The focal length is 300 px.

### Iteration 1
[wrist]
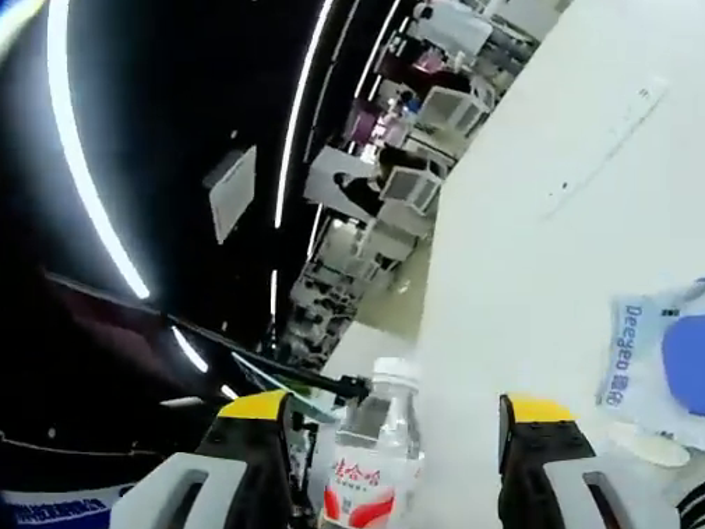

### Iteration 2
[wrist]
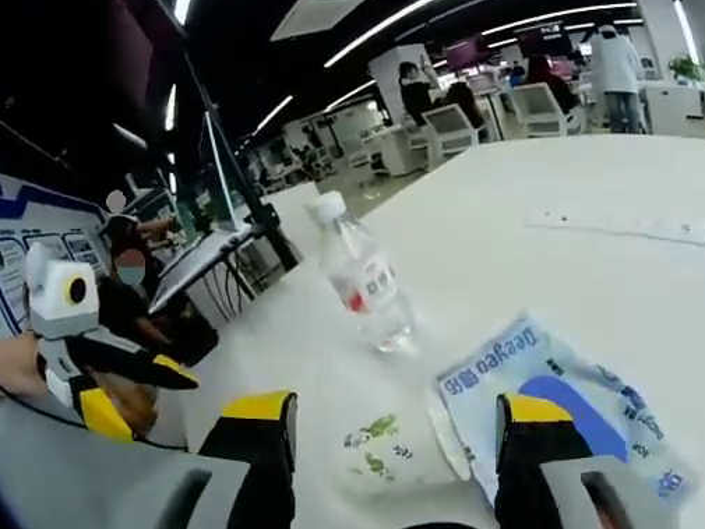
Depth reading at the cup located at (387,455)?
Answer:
The camera is 0.15 metres from the cup located at (387,455).
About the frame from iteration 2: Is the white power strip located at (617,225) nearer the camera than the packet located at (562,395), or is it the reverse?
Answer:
The packet is closest.
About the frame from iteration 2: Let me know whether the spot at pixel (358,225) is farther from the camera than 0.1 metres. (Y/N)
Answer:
Y
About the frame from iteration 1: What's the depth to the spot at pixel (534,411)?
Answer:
The depth is 0.08 metres.
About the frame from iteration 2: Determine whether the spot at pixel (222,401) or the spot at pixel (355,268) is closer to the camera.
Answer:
The spot at pixel (355,268), by the look of it.
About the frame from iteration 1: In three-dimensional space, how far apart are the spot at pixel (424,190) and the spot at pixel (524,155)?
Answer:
About 2.38 metres, straight-line.
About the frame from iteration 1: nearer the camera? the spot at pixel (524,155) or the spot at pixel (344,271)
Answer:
The spot at pixel (524,155).
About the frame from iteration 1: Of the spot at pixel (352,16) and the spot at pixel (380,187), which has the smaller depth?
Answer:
Pretty sure it's the spot at pixel (380,187).
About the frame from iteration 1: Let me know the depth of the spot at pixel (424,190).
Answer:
About 2.80 metres.
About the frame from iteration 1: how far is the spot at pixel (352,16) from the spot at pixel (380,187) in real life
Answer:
That's roughly 3.49 metres.
